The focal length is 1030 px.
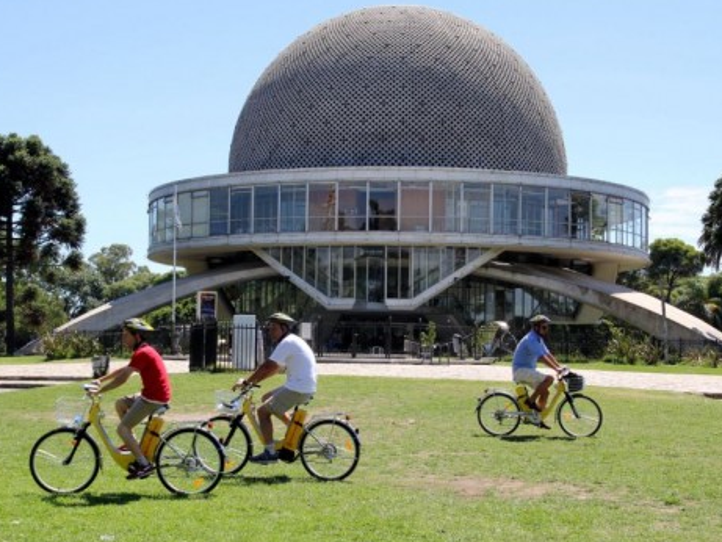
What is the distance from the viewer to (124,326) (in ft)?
24.9

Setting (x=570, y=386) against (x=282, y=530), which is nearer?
(x=282, y=530)

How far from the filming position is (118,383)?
7.42 m

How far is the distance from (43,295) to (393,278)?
26.9 m

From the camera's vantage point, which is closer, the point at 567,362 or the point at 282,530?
the point at 282,530

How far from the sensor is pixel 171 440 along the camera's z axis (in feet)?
24.3

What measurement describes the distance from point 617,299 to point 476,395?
2164 cm

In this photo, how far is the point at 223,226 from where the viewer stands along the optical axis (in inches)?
1569

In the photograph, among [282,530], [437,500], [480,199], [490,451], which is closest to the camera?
[282,530]

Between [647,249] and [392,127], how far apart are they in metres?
12.9

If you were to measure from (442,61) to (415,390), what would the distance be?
2828 centimetres

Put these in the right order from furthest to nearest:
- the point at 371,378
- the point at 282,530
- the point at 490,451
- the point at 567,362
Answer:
the point at 567,362
the point at 371,378
the point at 490,451
the point at 282,530

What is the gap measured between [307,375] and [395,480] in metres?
1.12

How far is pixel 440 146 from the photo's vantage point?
134ft

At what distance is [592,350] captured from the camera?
101 ft

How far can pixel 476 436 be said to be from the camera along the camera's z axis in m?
11.3

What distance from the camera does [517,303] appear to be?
40.0 metres

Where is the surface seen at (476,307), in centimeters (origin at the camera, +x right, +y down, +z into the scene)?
(445, 141, 3958)

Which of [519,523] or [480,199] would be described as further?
[480,199]

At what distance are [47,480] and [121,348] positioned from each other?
23392 mm

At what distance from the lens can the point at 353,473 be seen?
8583 mm

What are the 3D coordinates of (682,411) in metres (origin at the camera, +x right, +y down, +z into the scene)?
(4.54, 1.98, 14.62)

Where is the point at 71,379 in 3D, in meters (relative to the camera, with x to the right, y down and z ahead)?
(-5.63, 2.11, 19.90)
